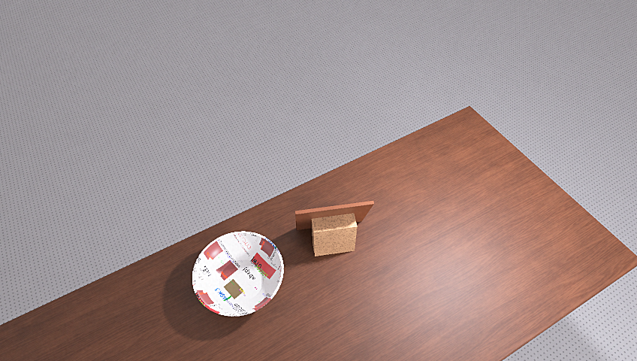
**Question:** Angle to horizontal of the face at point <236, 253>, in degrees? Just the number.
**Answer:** 36

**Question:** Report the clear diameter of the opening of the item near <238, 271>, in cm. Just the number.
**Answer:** 17

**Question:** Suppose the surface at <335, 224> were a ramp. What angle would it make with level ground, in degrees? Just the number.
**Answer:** 0

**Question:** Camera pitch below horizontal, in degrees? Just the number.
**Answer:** 54

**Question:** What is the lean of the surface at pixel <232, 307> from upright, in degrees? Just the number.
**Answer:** 51

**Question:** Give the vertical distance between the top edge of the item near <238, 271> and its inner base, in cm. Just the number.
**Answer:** 4

